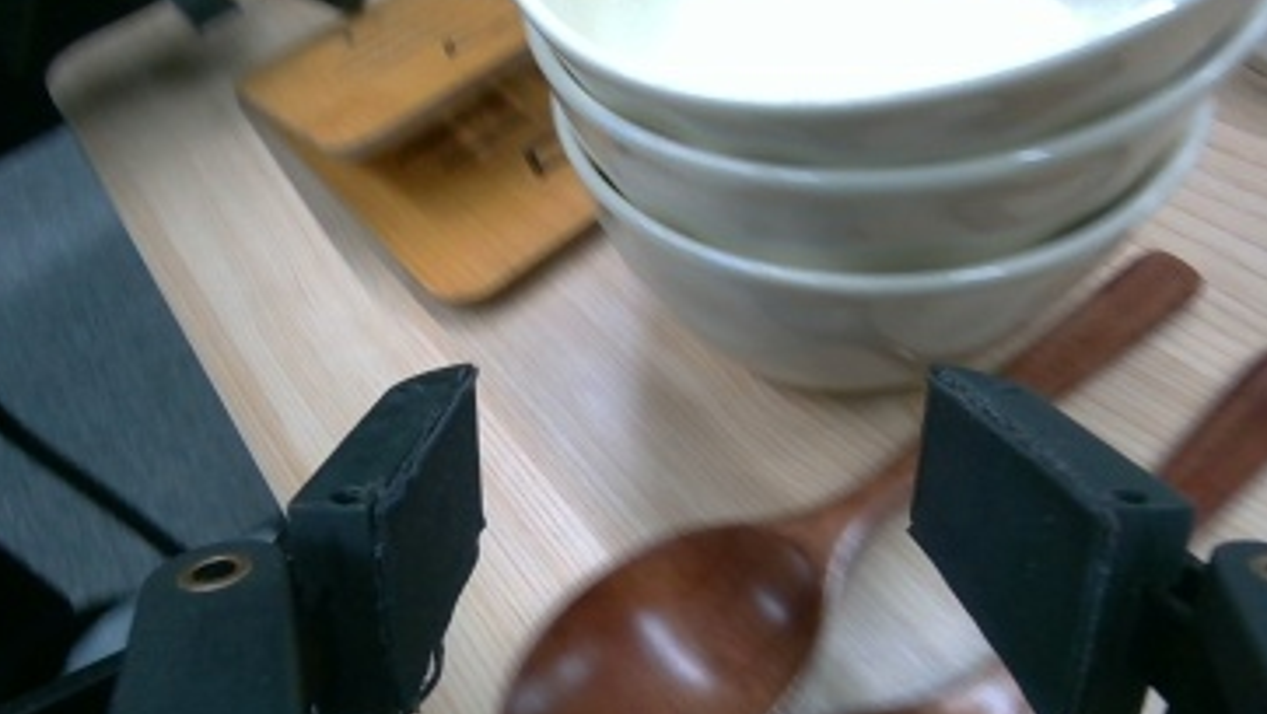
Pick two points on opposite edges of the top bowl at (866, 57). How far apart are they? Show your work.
True span ≈ 8.5 cm
Edges: (558, 56), (1202, 56)
Span in pixels = 1202 − 558 = 644 px
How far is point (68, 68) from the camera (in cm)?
32.4
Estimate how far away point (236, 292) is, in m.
0.229
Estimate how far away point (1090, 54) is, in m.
0.084
